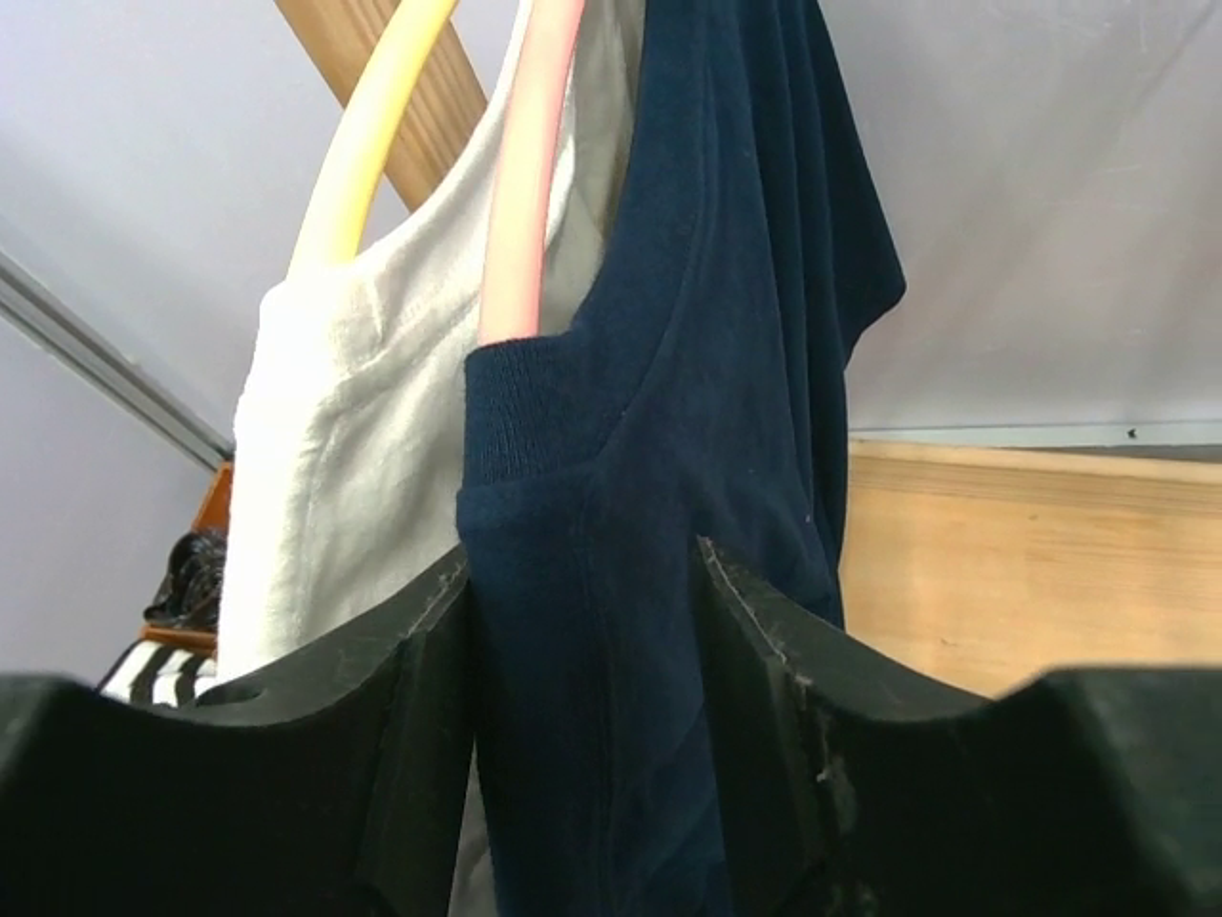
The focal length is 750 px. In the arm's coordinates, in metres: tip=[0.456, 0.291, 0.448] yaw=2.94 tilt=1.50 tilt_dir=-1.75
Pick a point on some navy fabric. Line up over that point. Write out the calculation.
Navy fabric: pixel (680, 419)
Spot straight below the gripper: (589, 557)
Offset right in the picture: about 0.021 m
Offset up in the picture: about 0.027 m
Picture right, in the arm's axes = (cos(yaw), sin(yaw)) = (cos(2.94), sin(2.94)) = (-0.980, 0.200)
Picture up, in the arm's axes = (-sin(yaw), cos(yaw)) = (-0.200, -0.980)
Move = offset right * picture right + offset up * picture up = 0.021 * (-0.980, 0.200) + 0.027 * (-0.200, -0.980) = (-0.026, -0.022) m
Target = tip + move = (0.456, 0.291) + (-0.026, -0.022) = (0.430, 0.269) m
Length of the move = sqrt((-0.026)^2 + (-0.022)^2) = 0.034 m
Lined up already (within 0.02 m)? 0.034 >= 0.02, so no
